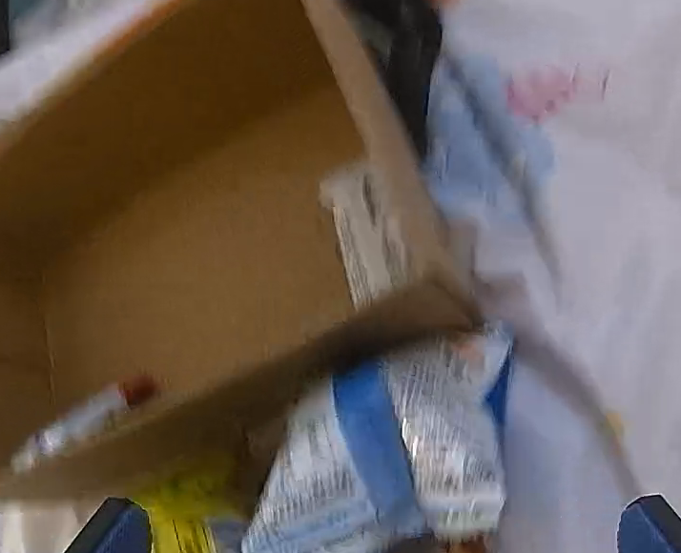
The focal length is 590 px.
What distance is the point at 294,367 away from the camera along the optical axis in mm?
189

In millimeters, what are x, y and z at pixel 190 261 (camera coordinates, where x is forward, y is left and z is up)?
(333, 87, 9)

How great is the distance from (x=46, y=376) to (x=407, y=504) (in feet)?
0.95

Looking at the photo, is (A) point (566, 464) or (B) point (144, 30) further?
(B) point (144, 30)

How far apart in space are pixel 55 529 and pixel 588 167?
0.37m

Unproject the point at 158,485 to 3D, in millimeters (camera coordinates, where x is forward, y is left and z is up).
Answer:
(233, 79, -88)

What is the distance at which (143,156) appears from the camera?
0.34 m

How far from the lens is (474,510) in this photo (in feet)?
0.49

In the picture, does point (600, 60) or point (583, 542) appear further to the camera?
point (600, 60)

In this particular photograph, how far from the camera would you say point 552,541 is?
17.7cm

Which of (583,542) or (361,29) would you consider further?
(361,29)

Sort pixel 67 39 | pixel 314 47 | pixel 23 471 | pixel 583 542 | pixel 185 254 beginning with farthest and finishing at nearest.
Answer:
pixel 67 39, pixel 185 254, pixel 314 47, pixel 23 471, pixel 583 542

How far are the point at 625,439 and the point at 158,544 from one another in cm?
17.9

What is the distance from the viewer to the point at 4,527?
1.145 ft

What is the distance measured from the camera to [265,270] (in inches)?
12.04

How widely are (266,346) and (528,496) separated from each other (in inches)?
5.89

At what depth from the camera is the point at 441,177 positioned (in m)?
0.29

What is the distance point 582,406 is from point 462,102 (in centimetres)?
18.5

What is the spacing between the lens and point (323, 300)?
11.19 inches

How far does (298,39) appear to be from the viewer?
0.29 meters

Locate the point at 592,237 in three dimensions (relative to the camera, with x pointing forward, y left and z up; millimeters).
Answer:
(223, -102, 17)

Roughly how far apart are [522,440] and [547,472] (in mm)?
17

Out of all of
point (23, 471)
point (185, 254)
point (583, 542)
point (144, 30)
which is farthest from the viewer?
point (185, 254)
